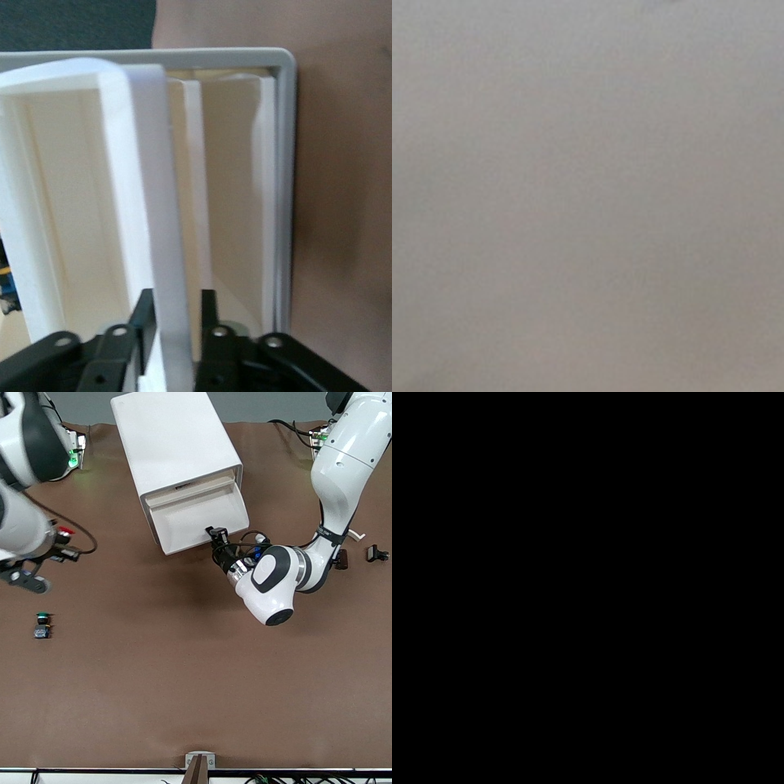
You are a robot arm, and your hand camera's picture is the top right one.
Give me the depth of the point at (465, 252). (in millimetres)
470 millimetres.
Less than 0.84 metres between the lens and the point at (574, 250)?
Yes.
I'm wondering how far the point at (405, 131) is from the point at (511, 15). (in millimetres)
93 millimetres.
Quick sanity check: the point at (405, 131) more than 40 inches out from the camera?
No.
